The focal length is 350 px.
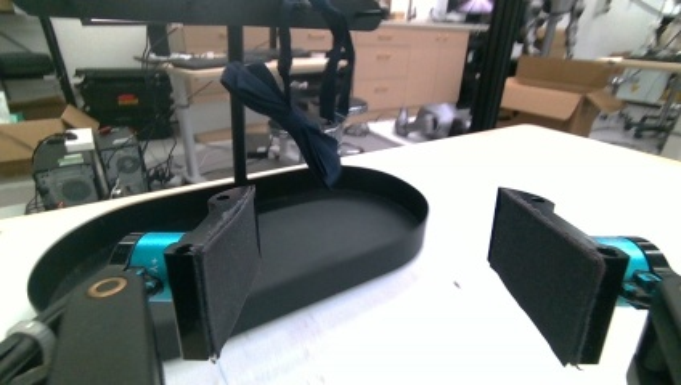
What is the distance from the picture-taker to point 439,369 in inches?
7.80

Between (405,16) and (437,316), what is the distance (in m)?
3.670

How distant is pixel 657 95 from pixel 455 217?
5251mm

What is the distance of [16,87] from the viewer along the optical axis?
2.159 meters

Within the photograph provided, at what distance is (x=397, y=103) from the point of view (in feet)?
10.541

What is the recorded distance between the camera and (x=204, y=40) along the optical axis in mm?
2240

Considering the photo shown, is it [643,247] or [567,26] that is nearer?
[643,247]

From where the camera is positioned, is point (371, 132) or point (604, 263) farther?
point (371, 132)

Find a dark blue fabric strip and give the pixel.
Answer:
(285,113)

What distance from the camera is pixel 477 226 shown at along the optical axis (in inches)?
13.43

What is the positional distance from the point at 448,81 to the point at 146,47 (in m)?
2.730

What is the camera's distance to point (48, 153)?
1.281 metres

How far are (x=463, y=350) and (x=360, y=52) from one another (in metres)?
2.878

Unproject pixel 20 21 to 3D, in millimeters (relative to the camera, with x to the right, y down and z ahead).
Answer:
(-2066, -1103, 2239)

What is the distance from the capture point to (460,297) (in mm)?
251

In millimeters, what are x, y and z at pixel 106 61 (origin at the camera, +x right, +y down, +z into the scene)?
(-1735, -972, 2563)

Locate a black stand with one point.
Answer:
(236, 105)

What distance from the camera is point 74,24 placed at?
2405 mm

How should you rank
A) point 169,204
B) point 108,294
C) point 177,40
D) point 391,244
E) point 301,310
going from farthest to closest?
1. point 177,40
2. point 169,204
3. point 391,244
4. point 301,310
5. point 108,294
